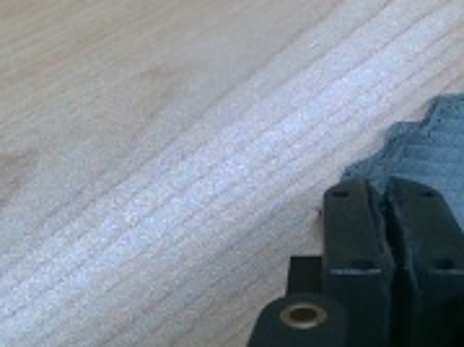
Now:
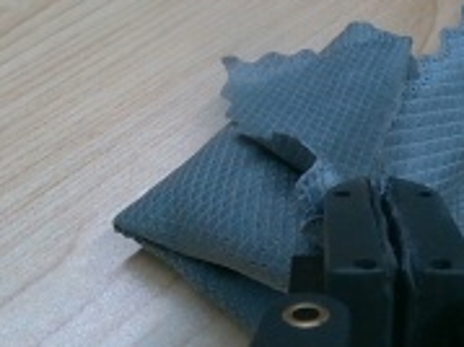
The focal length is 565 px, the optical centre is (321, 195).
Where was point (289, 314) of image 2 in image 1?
on the gripper
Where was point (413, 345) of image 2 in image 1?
on the gripper
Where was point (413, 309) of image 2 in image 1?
on the gripper
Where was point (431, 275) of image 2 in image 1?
on the gripper
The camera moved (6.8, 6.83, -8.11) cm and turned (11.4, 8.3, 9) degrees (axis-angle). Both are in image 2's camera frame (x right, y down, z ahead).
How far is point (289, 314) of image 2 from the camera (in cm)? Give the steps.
In image 1: it moves with the camera, so can't triangulate
Depth by eye ~ 7.1 cm
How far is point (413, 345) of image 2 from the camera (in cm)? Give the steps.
In image 1: it moves with the camera, so can't triangulate
Depth by eye ~ 7.6 cm
